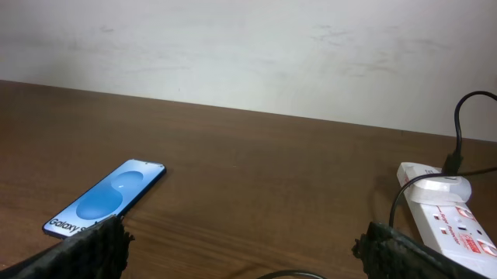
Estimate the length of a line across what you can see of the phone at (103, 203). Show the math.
Real size ≈ 15.8 cm
Edge pixels: (60, 237), (156, 163)
Size in pixels = √((156 - 60)² + (237 - 163)²) = 121 px
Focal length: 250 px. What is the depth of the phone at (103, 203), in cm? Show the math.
Depth = focal length × real size / size in pixels = 250 × 15.8 / 121 = 32.6 cm
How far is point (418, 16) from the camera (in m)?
0.466
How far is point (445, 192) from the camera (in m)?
0.309
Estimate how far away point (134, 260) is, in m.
0.270
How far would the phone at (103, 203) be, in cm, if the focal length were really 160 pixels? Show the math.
Depth = focal length × real size / size in pixels = 160 × 15.8 / 121 = 20.9 cm
